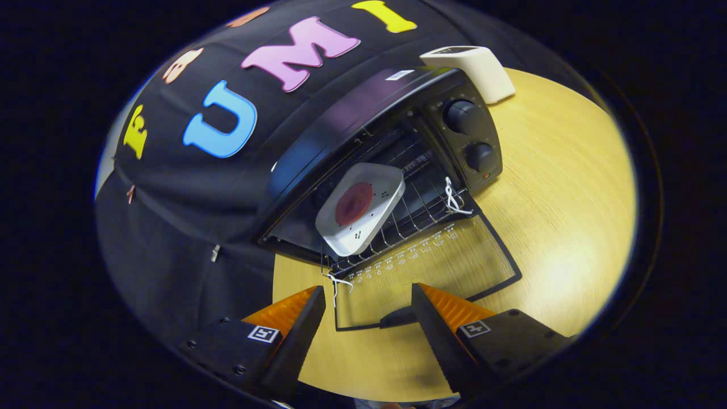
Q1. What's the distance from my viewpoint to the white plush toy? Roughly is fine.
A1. no white plush toy visible

Q2. is there a black toaster oven here
Return a boolean.
A2. true

Q3. What's the distance to the spot at pixel (481,190) from the camera position? Roughly is fine.
A3. 25 centimetres

